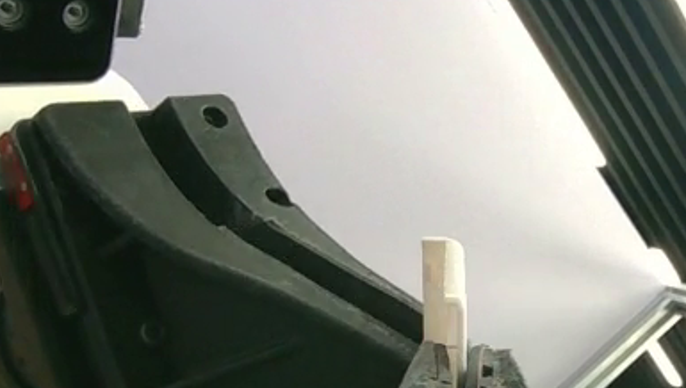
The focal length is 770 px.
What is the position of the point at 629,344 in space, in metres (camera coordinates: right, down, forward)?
(0.359, 0.188, 0.909)

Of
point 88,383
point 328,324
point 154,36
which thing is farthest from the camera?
point 154,36

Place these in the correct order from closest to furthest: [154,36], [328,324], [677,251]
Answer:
[328,324]
[154,36]
[677,251]

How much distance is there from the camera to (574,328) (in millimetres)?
923

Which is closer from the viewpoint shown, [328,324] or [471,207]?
[328,324]

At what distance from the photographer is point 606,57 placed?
2.881 metres

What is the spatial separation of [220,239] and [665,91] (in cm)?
276.5

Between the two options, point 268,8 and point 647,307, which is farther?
point 647,307

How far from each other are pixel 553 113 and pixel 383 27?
0.225m

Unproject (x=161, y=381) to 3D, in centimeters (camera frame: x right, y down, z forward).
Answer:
(-4.2, 4.5, 19.1)

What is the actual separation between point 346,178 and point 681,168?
236.2cm

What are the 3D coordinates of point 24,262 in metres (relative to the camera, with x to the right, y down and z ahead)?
(-0.076, 0.017, 0.204)

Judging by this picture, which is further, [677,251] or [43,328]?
[677,251]

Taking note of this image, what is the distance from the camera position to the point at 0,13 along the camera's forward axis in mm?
227

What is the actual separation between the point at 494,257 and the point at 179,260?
0.751 metres

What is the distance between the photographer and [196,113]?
237 mm

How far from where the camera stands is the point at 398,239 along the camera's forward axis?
87.6cm

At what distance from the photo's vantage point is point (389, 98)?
2.857 feet

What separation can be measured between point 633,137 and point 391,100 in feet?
7.807

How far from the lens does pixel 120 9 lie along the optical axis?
0.248 m

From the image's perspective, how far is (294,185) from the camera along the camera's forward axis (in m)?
0.852

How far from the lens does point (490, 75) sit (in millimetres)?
893

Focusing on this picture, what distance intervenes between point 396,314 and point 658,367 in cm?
391.2
